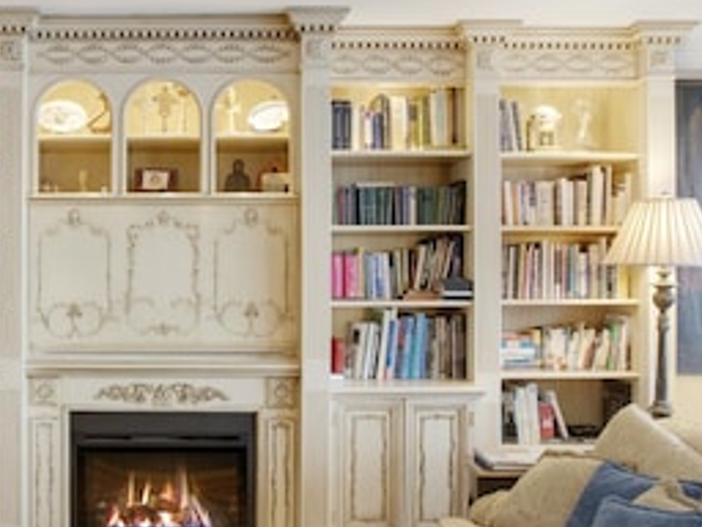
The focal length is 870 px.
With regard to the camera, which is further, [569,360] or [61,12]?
[569,360]

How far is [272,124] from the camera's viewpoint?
4.30m

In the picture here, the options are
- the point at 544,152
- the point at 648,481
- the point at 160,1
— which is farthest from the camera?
the point at 544,152

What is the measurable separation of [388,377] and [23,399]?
5.69 feet

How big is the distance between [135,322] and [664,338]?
92.4 inches

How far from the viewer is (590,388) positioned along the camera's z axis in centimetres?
480

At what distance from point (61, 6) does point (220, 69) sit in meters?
0.78

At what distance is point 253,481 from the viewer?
4.00 m

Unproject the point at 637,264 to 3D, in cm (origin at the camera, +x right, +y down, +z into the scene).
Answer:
(119, 1, 412)

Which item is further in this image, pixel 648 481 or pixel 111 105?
pixel 111 105

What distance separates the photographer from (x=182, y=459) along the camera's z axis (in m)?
4.01

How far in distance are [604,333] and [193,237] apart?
2.06 meters

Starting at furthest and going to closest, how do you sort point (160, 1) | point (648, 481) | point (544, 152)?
point (544, 152)
point (160, 1)
point (648, 481)

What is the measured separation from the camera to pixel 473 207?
4321mm

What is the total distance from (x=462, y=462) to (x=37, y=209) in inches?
90.6

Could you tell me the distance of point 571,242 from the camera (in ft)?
15.6

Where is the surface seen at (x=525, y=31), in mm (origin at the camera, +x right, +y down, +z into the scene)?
(786, -1099, 4393)

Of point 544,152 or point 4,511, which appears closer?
point 4,511

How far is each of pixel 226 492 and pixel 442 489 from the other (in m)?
1.00

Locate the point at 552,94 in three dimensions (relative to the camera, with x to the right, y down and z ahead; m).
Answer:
(0.99, -0.87, 4.79)

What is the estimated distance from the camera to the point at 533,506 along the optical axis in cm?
318

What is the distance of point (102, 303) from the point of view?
3.98m

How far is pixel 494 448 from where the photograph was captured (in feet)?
13.9
